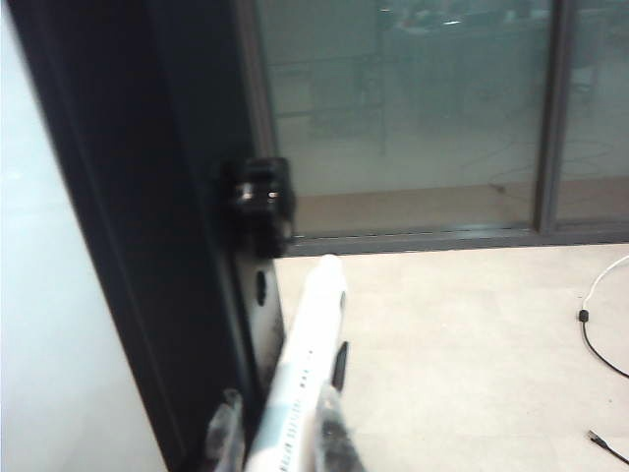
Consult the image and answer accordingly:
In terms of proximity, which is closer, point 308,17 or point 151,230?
point 151,230

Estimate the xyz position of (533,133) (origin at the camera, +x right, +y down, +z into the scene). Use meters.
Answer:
(0.773, -0.368, 1.630)

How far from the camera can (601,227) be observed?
1760 mm

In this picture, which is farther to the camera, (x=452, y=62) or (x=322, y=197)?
(x=322, y=197)

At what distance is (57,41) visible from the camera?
0.233 ft

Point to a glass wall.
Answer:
[413, 118]

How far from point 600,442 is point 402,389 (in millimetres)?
461

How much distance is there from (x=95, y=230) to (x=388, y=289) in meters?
1.591

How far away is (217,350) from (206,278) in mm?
18

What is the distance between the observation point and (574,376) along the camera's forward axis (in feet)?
3.908

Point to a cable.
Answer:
(584, 317)

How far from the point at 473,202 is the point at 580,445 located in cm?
98.1

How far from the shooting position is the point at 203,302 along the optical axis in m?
0.091

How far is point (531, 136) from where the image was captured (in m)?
1.637

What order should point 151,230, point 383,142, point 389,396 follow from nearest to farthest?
point 151,230 → point 389,396 → point 383,142

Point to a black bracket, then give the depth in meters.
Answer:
(261, 196), 0.094 meters

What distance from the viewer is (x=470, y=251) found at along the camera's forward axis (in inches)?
72.30

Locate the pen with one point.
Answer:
[307, 363]

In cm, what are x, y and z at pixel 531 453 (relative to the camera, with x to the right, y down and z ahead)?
(47.0, 48.8, 100.0)

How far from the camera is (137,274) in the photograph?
0.090m

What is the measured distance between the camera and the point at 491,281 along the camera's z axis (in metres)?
1.625
